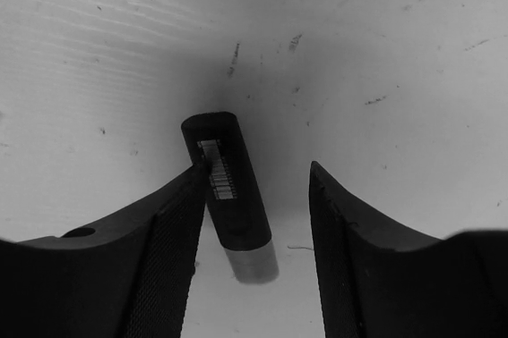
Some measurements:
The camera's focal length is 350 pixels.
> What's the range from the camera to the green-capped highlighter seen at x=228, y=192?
Somewhere near 157mm.
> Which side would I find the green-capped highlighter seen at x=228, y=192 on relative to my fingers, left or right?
Left, judging by the image.
